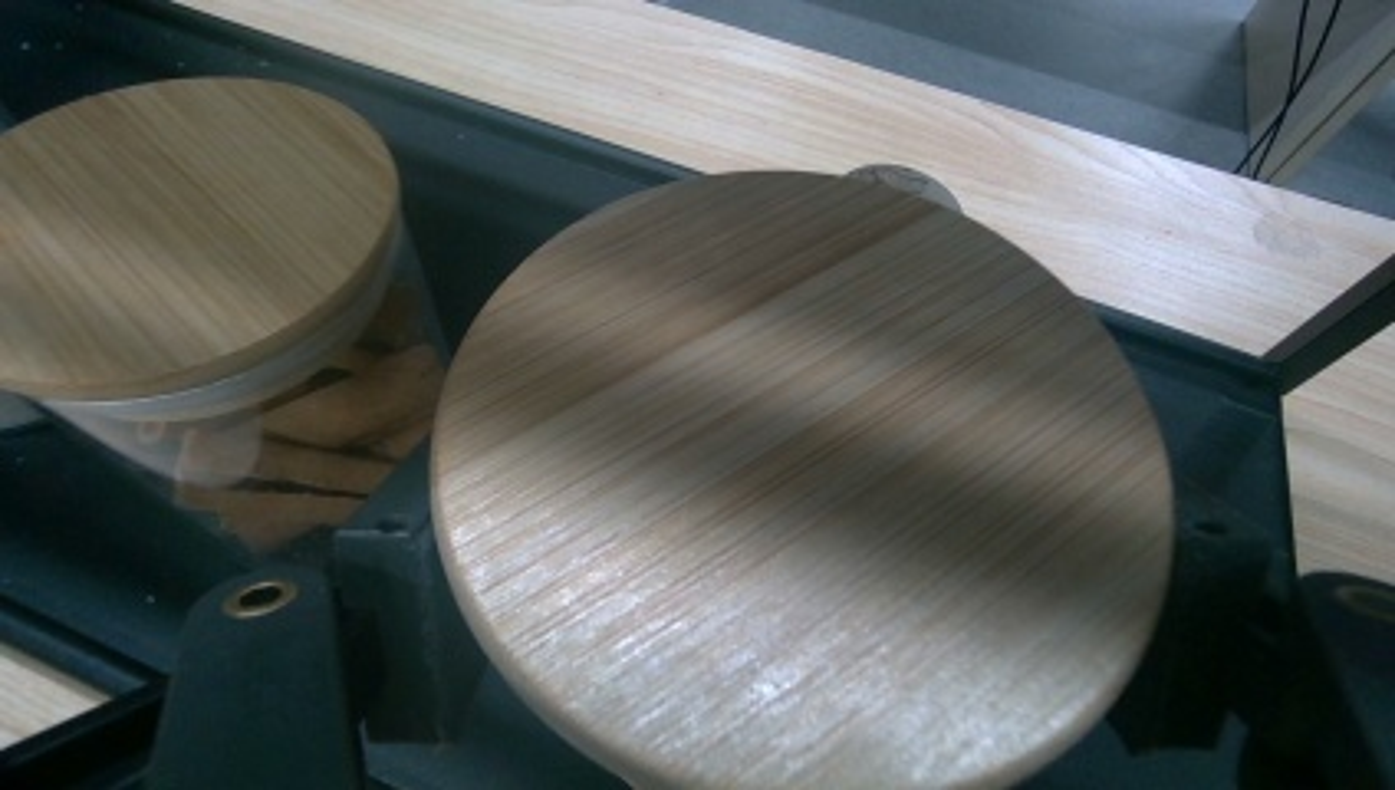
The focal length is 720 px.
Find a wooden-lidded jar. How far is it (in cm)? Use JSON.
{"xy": [215, 320], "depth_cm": 9.4}
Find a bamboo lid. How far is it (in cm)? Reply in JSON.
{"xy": [202, 189], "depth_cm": 10.6}
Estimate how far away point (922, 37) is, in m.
1.394
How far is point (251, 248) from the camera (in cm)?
10.1
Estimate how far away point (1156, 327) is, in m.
0.204
